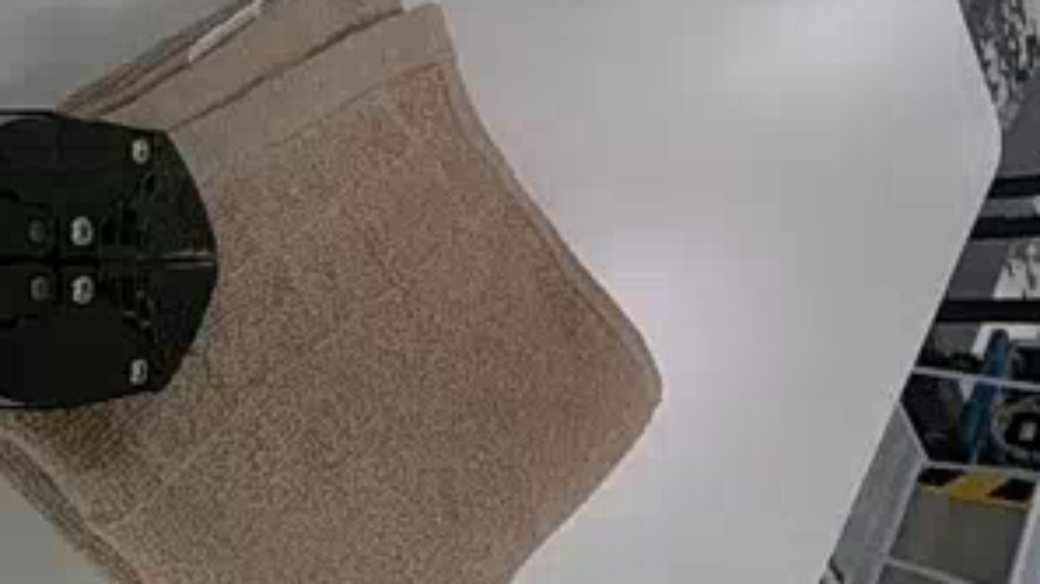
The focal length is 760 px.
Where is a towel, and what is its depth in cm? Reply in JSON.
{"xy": [400, 347], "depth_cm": 22.9}
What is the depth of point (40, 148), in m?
0.143
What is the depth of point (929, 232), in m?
0.530
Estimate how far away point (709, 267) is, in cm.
37.8
